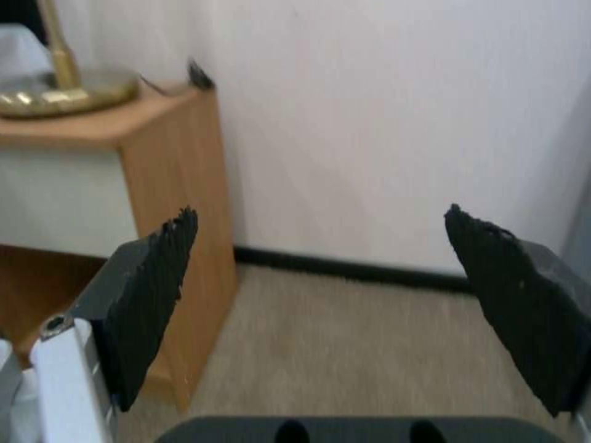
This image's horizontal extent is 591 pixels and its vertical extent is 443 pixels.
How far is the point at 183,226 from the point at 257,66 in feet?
2.173

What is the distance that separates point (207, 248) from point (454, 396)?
57.5cm

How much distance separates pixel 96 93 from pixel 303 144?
0.437 meters

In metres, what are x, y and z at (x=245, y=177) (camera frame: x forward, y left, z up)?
(0.826, 0.142, 0.093)

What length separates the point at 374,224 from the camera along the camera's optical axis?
794 mm

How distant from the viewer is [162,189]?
50.5 cm

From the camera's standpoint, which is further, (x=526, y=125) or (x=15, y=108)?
(x=526, y=125)

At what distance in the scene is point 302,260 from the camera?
879 mm

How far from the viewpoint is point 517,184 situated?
26.54 inches

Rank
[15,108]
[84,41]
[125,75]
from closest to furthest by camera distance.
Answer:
[15,108]
[125,75]
[84,41]

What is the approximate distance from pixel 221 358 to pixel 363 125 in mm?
530

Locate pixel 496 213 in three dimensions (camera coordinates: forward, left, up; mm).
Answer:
(709, -476, 17)

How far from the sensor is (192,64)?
69.4 centimetres

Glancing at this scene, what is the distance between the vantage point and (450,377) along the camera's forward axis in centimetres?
64.4

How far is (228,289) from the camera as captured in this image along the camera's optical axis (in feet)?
2.618

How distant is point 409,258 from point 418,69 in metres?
0.364

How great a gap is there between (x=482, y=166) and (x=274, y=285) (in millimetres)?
573

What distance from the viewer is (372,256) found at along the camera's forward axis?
83.2 centimetres

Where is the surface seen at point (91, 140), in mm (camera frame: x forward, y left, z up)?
(399, 276, 83)

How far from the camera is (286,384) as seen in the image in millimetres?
646

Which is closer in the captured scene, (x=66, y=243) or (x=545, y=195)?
(x=66, y=243)

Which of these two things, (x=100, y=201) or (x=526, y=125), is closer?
(x=100, y=201)

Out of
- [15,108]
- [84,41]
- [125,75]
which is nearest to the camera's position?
[15,108]
